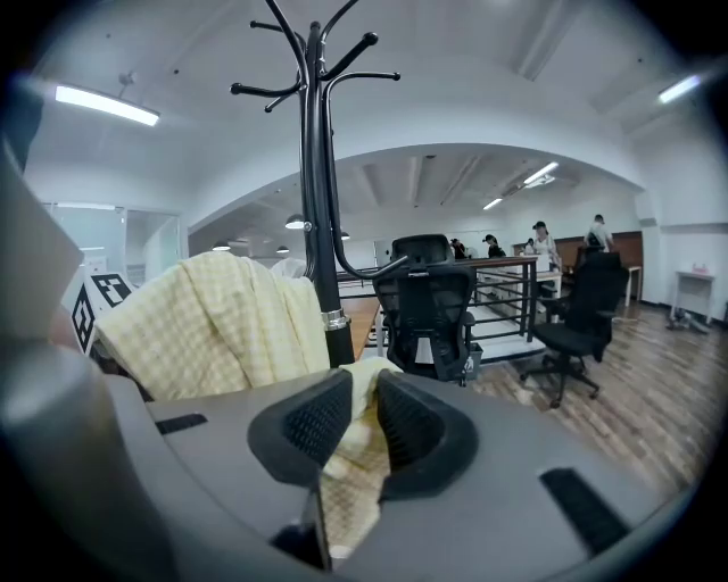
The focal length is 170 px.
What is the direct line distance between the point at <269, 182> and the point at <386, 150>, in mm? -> About 1325 mm.
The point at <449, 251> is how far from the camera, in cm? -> About 82.4 cm.
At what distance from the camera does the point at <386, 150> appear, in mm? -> 1378 mm.
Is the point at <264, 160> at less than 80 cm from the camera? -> no
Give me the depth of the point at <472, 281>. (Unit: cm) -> 73.3 cm or so.
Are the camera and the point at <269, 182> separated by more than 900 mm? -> yes
